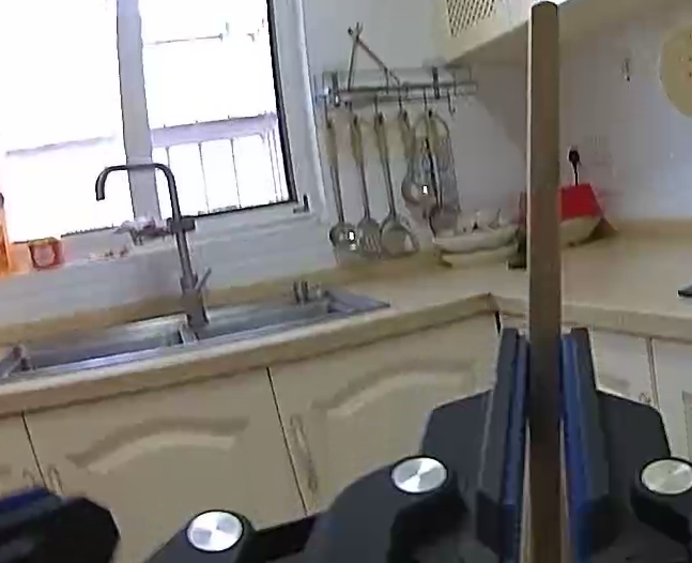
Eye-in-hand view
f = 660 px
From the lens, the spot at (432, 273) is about 1.72 m away.
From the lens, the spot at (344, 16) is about 1.70 m away.
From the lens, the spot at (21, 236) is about 1.56 m away.
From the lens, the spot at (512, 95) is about 1.88 m away.
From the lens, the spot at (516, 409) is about 0.11 m away.
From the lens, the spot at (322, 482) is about 1.20 m away.
